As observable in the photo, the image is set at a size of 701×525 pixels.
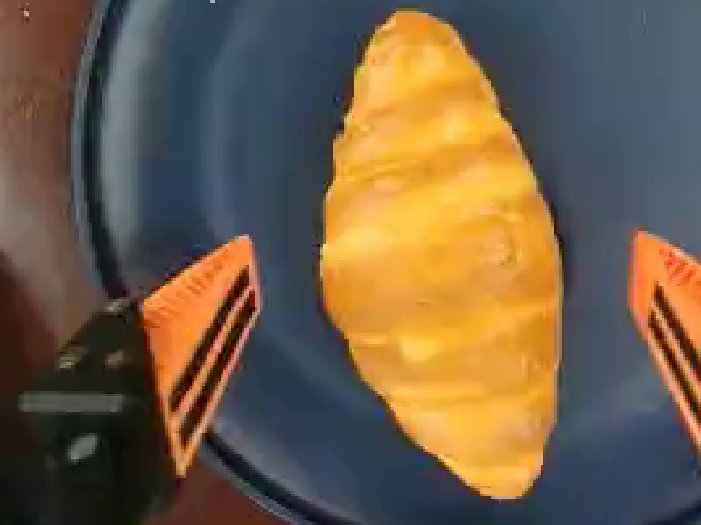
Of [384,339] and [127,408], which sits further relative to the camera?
[384,339]

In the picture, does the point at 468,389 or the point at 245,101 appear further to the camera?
the point at 245,101

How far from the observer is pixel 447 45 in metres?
0.167

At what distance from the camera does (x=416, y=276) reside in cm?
16.5

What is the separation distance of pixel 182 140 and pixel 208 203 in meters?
0.022

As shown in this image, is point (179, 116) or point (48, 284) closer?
point (179, 116)

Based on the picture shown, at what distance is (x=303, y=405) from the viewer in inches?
8.74

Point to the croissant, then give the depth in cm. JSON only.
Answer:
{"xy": [442, 250], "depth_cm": 16.2}

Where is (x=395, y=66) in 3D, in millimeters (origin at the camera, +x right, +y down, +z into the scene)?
(12, -54, 167)

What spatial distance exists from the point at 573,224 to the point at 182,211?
0.126m

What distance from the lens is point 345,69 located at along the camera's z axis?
7.76 inches

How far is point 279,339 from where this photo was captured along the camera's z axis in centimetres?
22.0

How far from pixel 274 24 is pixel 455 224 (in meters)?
0.091

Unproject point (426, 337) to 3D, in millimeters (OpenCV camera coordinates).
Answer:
(20, 19, 168)

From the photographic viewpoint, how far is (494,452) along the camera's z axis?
0.185m

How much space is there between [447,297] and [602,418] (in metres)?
0.085

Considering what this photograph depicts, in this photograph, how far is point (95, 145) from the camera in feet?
0.671

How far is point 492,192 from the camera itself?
16.2 centimetres
